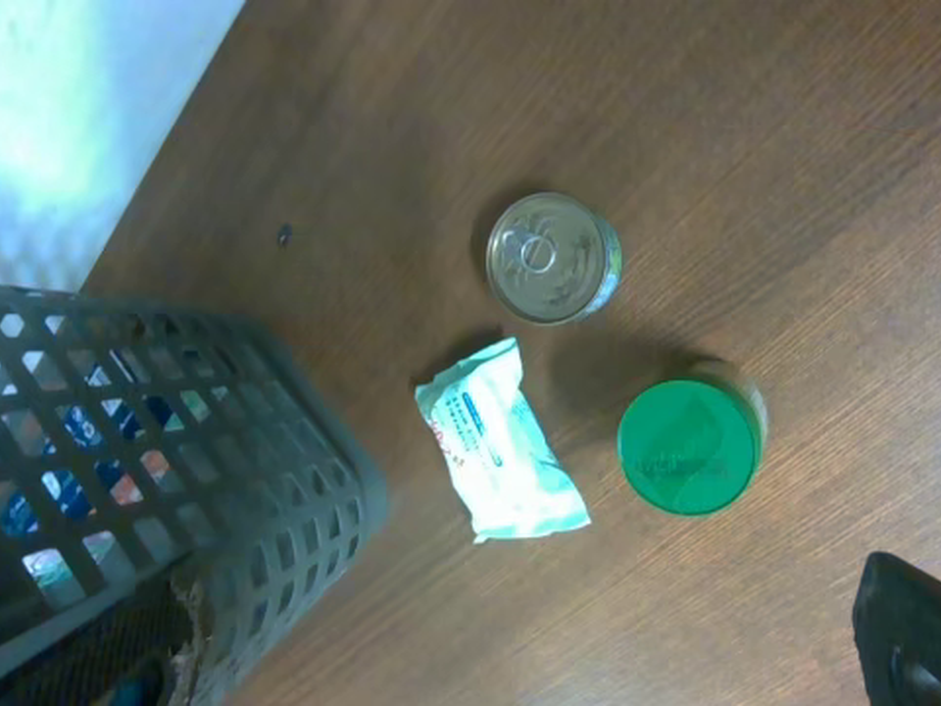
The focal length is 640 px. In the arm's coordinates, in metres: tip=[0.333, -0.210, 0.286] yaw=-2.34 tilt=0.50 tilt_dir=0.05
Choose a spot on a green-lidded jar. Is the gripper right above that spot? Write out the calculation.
Green-lidded jar: at (693, 432)
Spot straight below the gripper: (715, 387)
Gap right in the picture ≈ -0.009 m
Gap up in the picture ≈ -0.021 m
Picture right, in the arm's axes = (cos(yaw), sin(yaw)) = (cos(-2.34), sin(-2.34)) = (-0.696, -0.718)
Picture up, in the arm's axes = (-sin(yaw), cos(yaw)) = (0.718, -0.696)
Move = gap right × picture right + gap up × picture up = -0.009 × (-0.696, -0.718) + (-0.021) × (0.718, -0.696) = (-0.009, 0.021) m
Goal = tip + move = (0.333, -0.210) + (-0.009, 0.021) = (0.324, -0.189) m
Length of the move = √((-0.009)² + 0.021²) = 0.023 m
Lined up (within 0.02 m)? 0.023 ≥ 0.02, so no
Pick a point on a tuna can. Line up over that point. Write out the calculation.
Tuna can: at (553, 248)
Spot straight below the gripper: (715, 387)
Gap right in the picture ≈ -0.098 m
Gap up in the picture ≈ 0.069 m
Picture right, in the arm's axes = (cos(yaw), sin(yaw)) = (cos(-2.34), sin(-2.34)) = (-0.696, -0.718)
Picture up, in the arm's axes = (-sin(yaw), cos(yaw)) = (0.718, -0.696)
Move = gap right × picture right + gap up × picture up = -0.098 × (-0.696, -0.718) + 0.069 × (0.718, -0.696) = (0.118, 0.022) m
Goal = tip + move = (0.333, -0.210) + (0.118, 0.022) = (0.451, -0.188) m
Length of the move = √(0.118² + 0.022²) = 0.120 m
Lined up to begin with (within 0.02 m)? 0.120 ≥ 0.02, so no
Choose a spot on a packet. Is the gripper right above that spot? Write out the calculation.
Packet: at (510, 481)
Spot straight below the gripper: (715, 387)
Gap right in the picture ≈ -0.122 m
Gap up in the picture ≈ -0.069 m
Picture right, in the arm's axes = (cos(yaw), sin(yaw)) = (cos(-2.34), sin(-2.34)) = (-0.696, -0.718)
Picture up, in the arm's axes = (-sin(yaw), cos(yaw)) = (0.718, -0.696)
Move = gap right × picture right + gap up × picture up = -0.122 × (-0.696, -0.718) + (-0.069) × (0.718, -0.696) = (0.035, 0.136) m
Goal = tip + move = (0.333, -0.210) + (0.035, 0.136) = (0.368, -0.074) m
Length of the move = √(0.035² + 0.136²) = 0.140 m
Lined up (within 0.02 m)? 0.140 ≥ 0.02, so no
